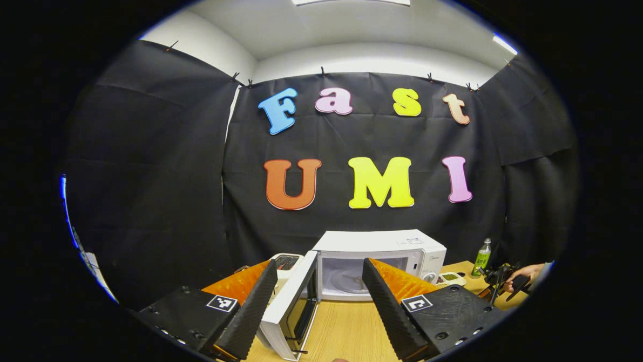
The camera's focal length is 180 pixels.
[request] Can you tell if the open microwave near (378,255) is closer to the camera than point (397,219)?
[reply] yes
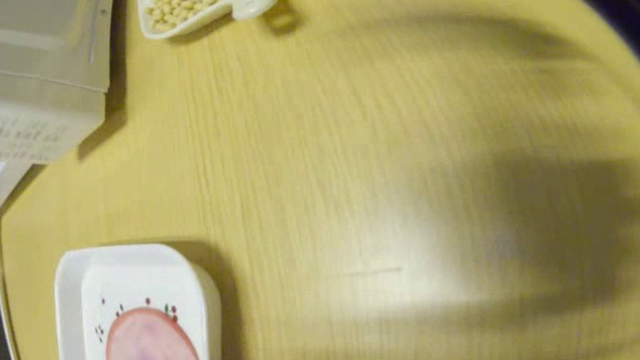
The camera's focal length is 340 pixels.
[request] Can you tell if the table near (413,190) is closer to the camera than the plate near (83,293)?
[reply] yes
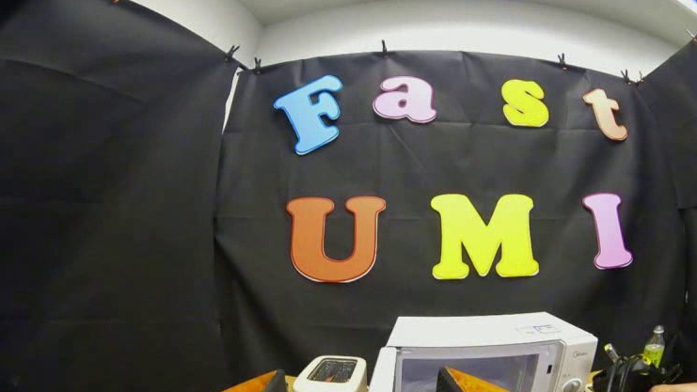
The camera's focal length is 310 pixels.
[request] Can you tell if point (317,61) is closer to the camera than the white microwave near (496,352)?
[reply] no
